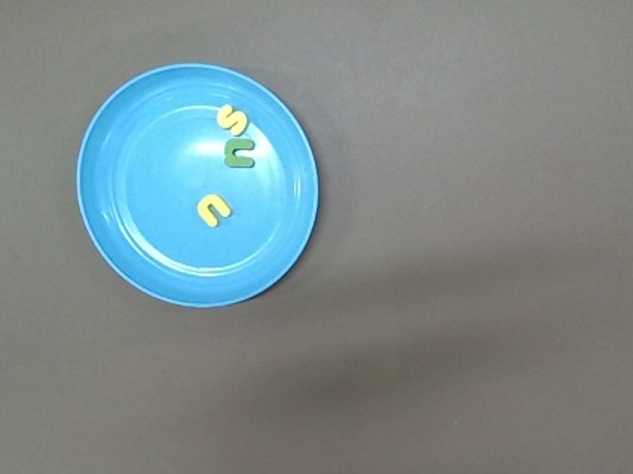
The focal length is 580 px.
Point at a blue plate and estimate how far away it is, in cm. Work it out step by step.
Position in the image: (196, 173)
Opposite edges: (197, 64), (197, 305)
Size in pixels = 305 − 64 = 241 px
Actual size ≈ 19.8 cm
Depth = focal length × actual size ÷ size in pixels = 580 × 19.8 ÷ 241 = 47.7 cm
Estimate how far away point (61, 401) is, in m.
0.530
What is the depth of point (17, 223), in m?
0.500
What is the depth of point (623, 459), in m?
0.541
